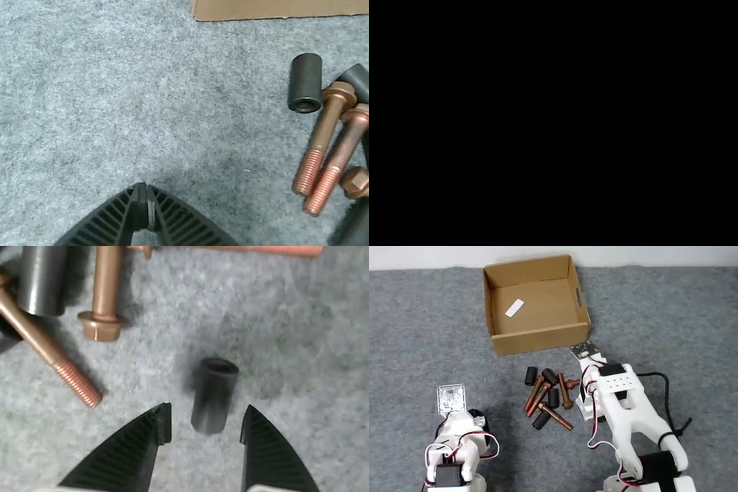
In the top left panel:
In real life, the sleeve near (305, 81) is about 37mm long.
